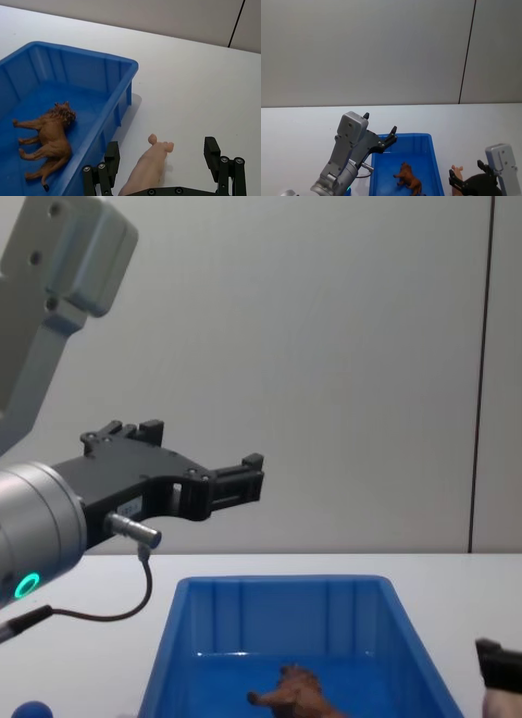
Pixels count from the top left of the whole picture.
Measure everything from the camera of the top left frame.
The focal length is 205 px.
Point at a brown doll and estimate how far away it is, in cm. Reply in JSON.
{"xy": [47, 137], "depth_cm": 23.7}
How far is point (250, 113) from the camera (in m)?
0.35
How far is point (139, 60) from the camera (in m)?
0.44
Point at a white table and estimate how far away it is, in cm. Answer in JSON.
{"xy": [240, 103], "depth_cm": 36.4}
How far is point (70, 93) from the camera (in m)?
0.34
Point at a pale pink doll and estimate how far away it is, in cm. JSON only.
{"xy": [146, 162], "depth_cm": 20.6}
